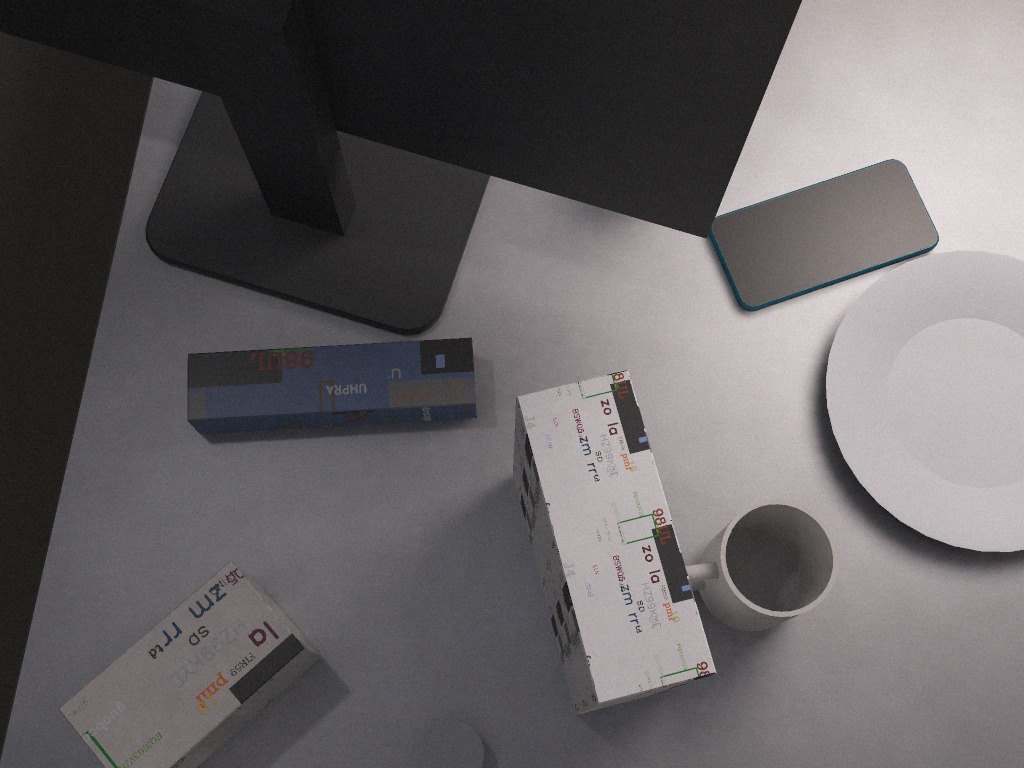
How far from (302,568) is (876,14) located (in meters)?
0.588

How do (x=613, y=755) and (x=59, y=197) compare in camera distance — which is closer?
(x=613, y=755)

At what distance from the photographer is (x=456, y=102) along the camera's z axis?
2.353 feet

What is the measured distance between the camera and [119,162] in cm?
154.8

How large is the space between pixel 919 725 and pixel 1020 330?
0.282 metres

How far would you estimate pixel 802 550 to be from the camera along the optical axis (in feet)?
2.700

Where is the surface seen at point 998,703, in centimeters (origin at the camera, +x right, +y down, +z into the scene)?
(31.4, 20.6, 82.8)

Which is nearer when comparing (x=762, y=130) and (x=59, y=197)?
(x=762, y=130)

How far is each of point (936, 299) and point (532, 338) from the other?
0.929ft

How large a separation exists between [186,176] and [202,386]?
0.553 feet

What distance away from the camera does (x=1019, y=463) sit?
86.8 cm

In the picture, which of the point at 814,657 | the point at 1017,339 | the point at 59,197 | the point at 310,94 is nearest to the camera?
the point at 310,94

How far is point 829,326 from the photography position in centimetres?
89.8

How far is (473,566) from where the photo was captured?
2.788ft

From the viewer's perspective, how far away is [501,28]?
2.064 feet

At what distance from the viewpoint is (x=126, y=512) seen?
85.8cm

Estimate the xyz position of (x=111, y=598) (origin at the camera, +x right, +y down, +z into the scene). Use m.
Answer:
(-0.263, 0.141, 0.842)

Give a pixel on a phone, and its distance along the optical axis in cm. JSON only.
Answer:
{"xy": [822, 234], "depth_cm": 90.8}
